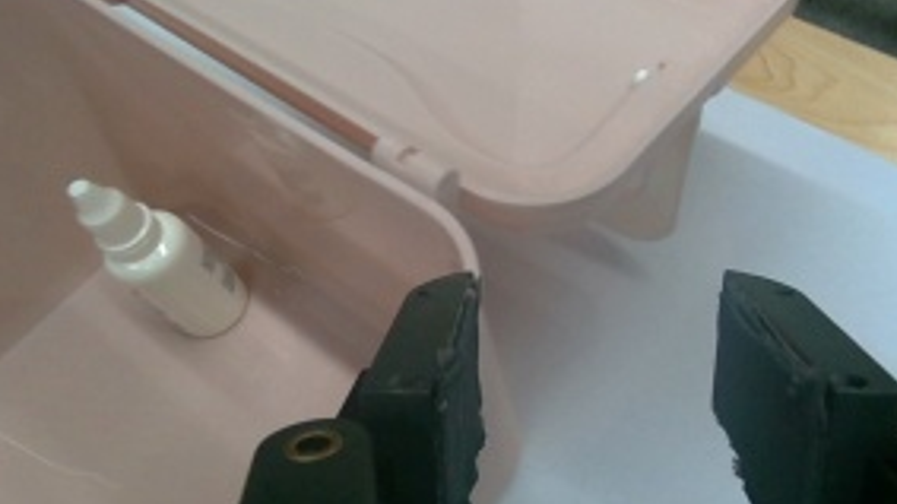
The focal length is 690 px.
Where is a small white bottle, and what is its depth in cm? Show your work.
Location: (169, 264)
Edge pixels: (130, 283), (181, 219)
Size in the image = √((181 − 130)² + (283 − 219)²) = 82 px
True size ≈ 2.8 cm
Distance from the camera = focal length × true size ÷ size in the image = 690 × 2.8 ÷ 82 = 23.6 cm
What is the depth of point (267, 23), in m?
0.229
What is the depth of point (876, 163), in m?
0.296
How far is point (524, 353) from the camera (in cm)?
26.8
